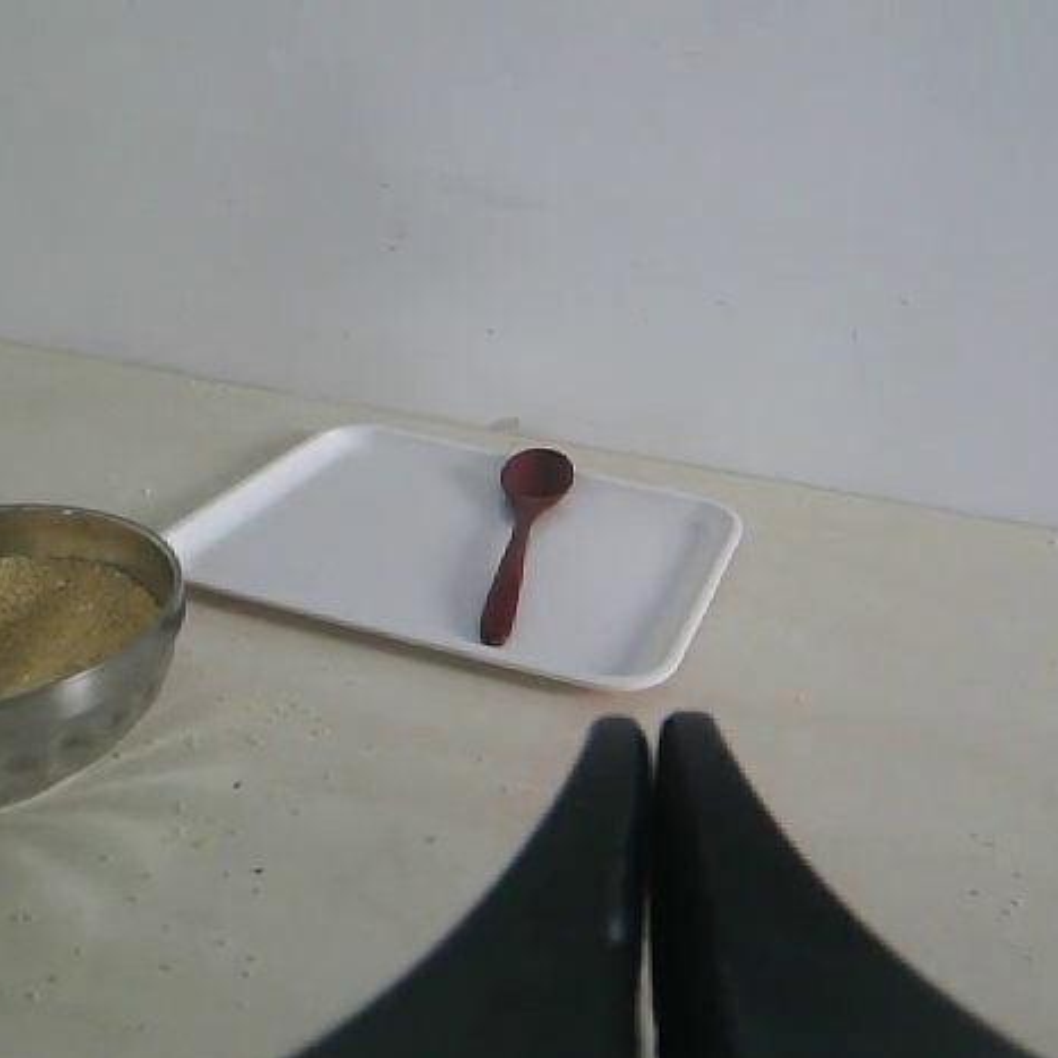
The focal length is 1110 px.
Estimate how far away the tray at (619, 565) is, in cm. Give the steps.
Real size ≈ 26.4 cm
Edge pixels: (220, 495), (708, 606)
Size in the image = √((708 − 220)² + (606 − 495)²) = 500 px
Distance from the camera = focal length × real size ÷ size in the image = 1110 × 26.4 ÷ 500 = 58.6 cm
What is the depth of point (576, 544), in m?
0.60
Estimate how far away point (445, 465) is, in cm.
67.2
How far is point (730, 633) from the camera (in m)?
0.54
